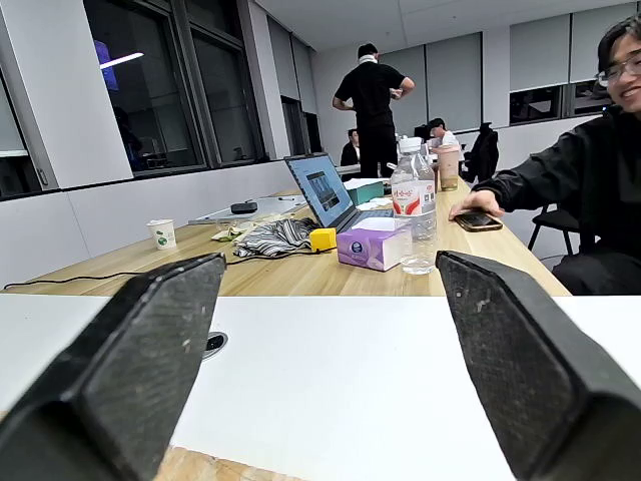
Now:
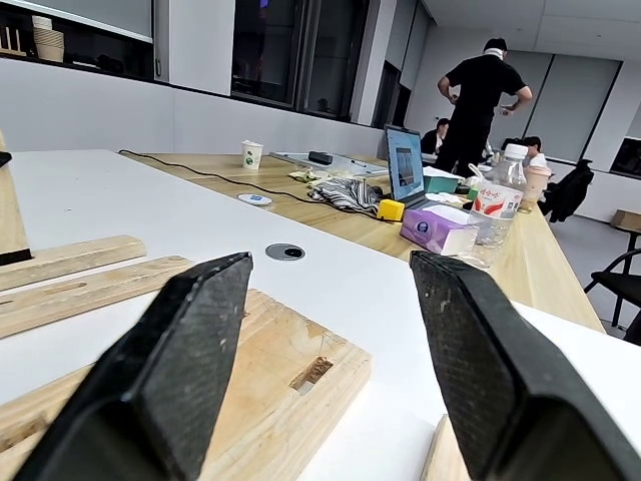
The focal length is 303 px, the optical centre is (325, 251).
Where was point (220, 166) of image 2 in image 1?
[131, 259]
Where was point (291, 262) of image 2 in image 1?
[214, 356]
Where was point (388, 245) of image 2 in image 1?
[328, 280]
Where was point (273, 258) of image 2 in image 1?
hidden
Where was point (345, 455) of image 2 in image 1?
out of view
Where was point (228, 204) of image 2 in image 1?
hidden
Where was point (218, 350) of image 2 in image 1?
on the gripper
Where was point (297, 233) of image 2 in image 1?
[220, 311]
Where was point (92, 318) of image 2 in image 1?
out of view
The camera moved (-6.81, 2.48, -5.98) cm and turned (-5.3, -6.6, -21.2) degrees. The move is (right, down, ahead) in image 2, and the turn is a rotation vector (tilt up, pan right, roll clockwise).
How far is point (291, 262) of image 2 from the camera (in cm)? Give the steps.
Same point in image 1: (214, 356)
Lens distortion: small
With the camera's turn undone = (214, 356) rotated by (5.3, 6.6, 21.2) degrees = (230, 285)
Disparity in x = 230 - 291 = -61 px
Pixels from centre = 230 - 325 = -95 px
Depth = (focal length * move right - pixels from centre * move ahead) / disparity = (303 * (-6.81) - (-95) * (-5.98)) / (-61) = (-2063.43 - 568.1) / (-61) = -2631.53 / (-61) = 43.1 cm
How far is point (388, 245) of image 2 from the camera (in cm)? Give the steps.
Same point in image 1: (328, 280)
Lens distortion: small
With the camera's turn undone = (328, 280) rotated by (5.3, 6.6, 21.2) degrees = (357, 258)
Disparity in x = 357 - 388 = -31 px
Pixels from centre = 357 - 325 = 32 px
Depth = (focal length * move right - pixels from centre * move ahead) / disparity = (303 * (-6.81) - 32 * (-5.98)) / (-31) = (-2063.43 - (-191.36)) / (-31) = -1872.07 / (-31) = 60.4 cm
